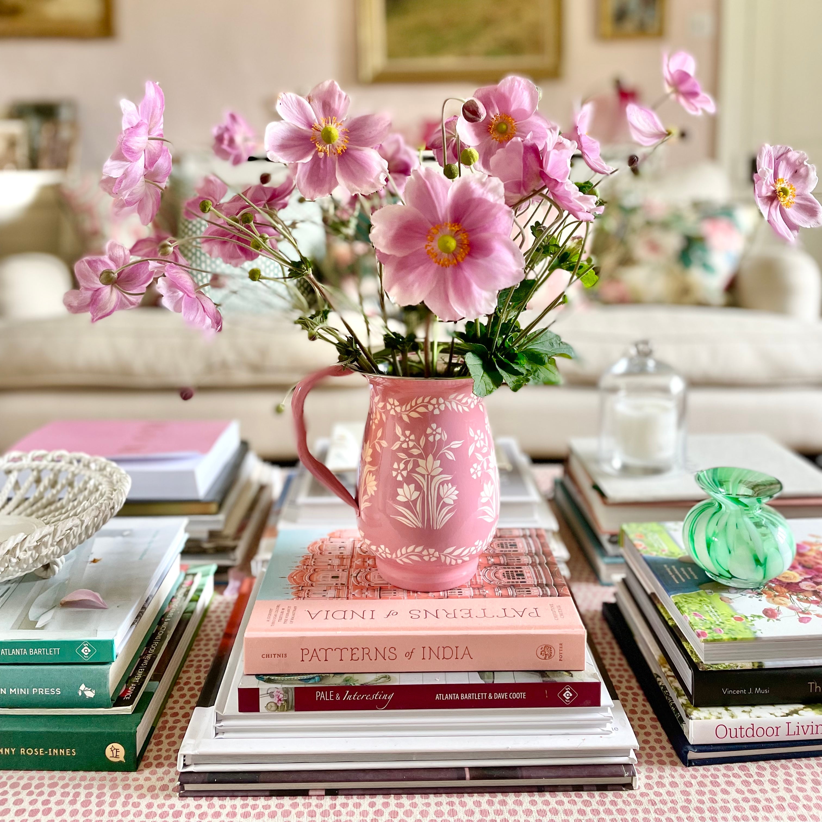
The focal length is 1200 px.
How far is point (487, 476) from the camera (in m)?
1.043
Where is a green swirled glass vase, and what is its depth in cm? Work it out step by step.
Location: (738, 528)
Edges: (719, 468), (758, 588)
Apparent size = sqrt((758 - 719)**2 + (588 - 468)**2) = 126 px
Actual size ~ 11.0 cm
Depth = focal length * actual size / apparent size = 1200 * 11.0 / 126 = 104.8 cm
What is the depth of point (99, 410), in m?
2.374
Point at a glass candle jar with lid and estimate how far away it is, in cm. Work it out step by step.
Location: (642, 415)
Edges: (640, 473), (642, 339)
Apparent size = sqrt((642 - 640)**2 + (473 - 339)**2) = 134 px
Actual size ~ 16.1 cm
Depth = focal length * actual size / apparent size = 1200 * 16.1 / 134 = 144.2 cm
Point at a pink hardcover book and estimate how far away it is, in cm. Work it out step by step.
Location: (411, 625)
Edges: (253, 612), (579, 615)
Apparent size = sqrt((579 - 253)**2 + (615 - 612)**2) = 326 px
Actual size ~ 26.9 cm
Depth = focal length * actual size / apparent size = 1200 * 26.9 / 326 = 99.0 cm
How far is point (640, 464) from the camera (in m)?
1.428
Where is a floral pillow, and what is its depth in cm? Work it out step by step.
Location: (669, 251)
Edges: (598, 259), (746, 241)
Apparent size = sqrt((746 - 598)**2 + (259 - 241)**2) = 149 px
Actual size ~ 35.4 cm
Depth = focal length * actual size / apparent size = 1200 * 35.4 / 149 = 285.1 cm
